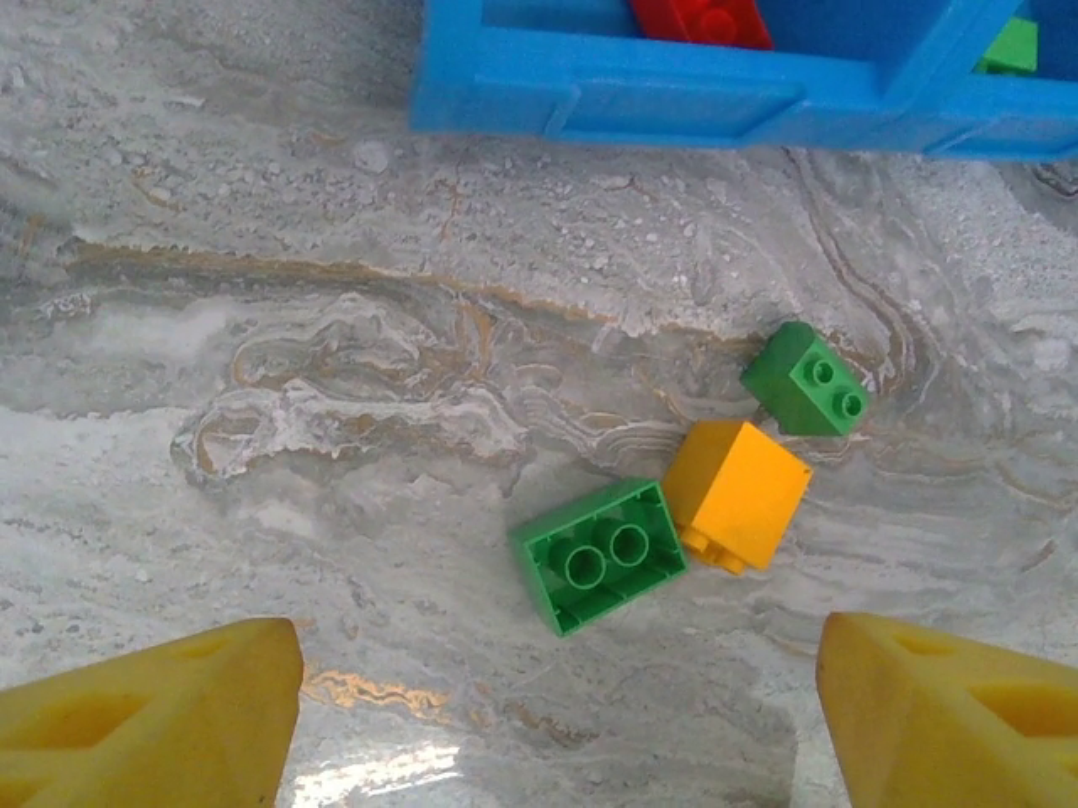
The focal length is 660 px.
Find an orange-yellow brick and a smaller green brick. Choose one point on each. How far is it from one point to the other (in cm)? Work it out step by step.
Orange-yellow brick: pixel (738, 494), depth: about 20.9 cm
Smaller green brick: pixel (807, 379), depth: about 22.1 cm
Difference across the image: about 4.5 cm
Depth difference = 22.1 - 20.9 = 1.2 cm
Total distance = sqrt(difference across the image^2 + depth difference^2) = sqrt(4.5^2 + 1.2^2) = 4.7 cm
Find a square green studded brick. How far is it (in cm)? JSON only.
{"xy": [597, 558], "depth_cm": 20.5}
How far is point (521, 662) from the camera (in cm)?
21.7
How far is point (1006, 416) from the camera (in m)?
0.291
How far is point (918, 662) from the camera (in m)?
0.073
